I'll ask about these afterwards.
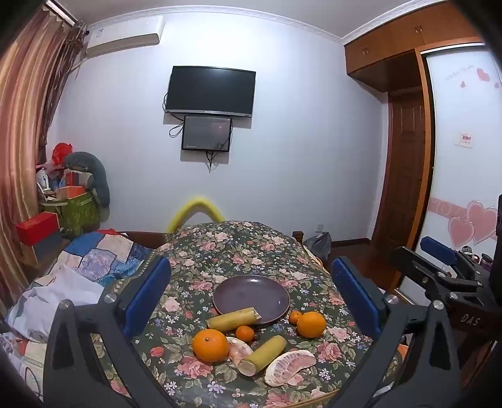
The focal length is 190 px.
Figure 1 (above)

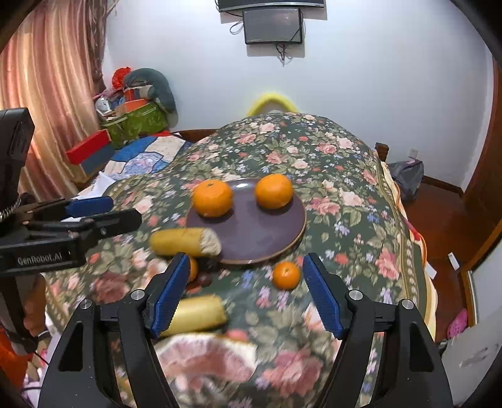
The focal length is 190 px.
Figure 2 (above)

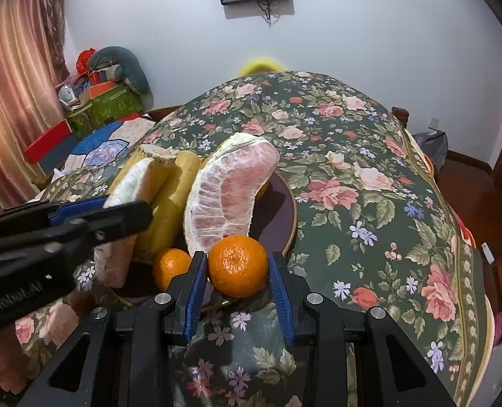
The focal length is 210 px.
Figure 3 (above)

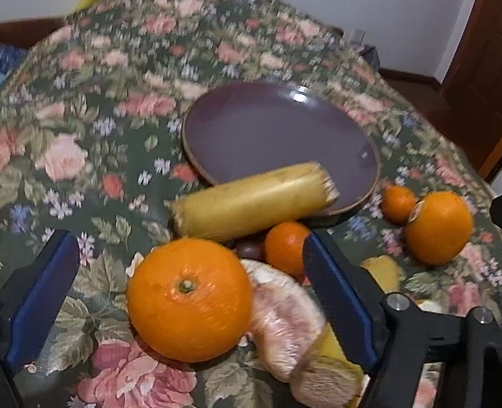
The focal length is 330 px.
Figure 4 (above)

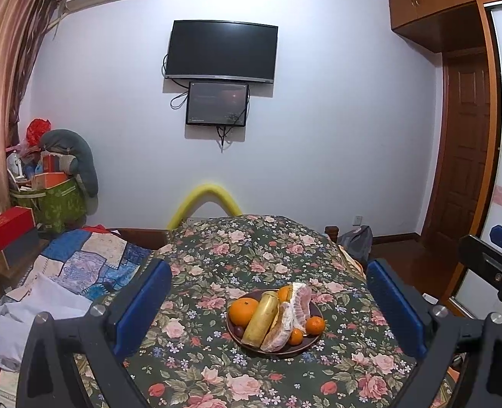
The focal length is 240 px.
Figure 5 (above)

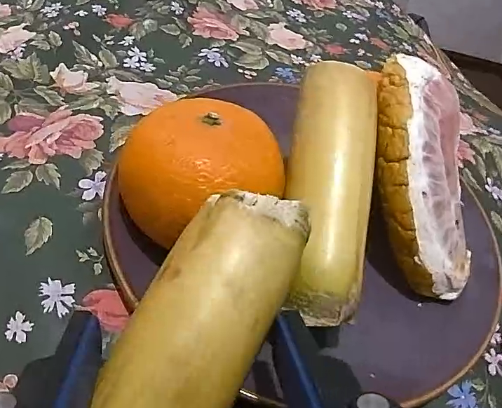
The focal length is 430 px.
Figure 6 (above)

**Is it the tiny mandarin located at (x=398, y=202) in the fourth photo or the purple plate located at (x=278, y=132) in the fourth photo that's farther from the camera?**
The purple plate

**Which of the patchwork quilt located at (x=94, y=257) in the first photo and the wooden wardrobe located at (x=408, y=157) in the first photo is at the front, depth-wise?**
The patchwork quilt

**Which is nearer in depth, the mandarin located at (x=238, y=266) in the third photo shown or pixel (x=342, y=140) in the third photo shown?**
The mandarin located at (x=238, y=266) in the third photo shown

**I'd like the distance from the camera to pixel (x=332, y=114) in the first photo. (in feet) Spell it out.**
Six feet

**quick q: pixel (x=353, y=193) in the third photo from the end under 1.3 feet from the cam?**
Yep

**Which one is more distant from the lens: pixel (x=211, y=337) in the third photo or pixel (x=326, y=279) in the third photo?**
Pixel (x=326, y=279) in the third photo

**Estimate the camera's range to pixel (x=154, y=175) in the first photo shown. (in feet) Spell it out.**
Five feet

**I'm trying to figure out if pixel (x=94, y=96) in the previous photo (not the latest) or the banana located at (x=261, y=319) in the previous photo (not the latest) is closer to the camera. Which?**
The banana located at (x=261, y=319) in the previous photo (not the latest)

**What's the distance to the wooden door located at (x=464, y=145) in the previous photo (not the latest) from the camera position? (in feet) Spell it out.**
Five feet

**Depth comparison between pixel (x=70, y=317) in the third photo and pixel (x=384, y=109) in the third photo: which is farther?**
Pixel (x=384, y=109) in the third photo

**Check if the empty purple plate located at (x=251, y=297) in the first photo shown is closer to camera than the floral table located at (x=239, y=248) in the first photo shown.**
Yep

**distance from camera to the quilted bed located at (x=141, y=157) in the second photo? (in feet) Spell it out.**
Three feet

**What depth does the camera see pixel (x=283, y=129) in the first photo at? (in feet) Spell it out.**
Five feet

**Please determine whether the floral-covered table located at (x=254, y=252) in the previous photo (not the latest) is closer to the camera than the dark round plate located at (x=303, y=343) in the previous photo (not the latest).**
Nope

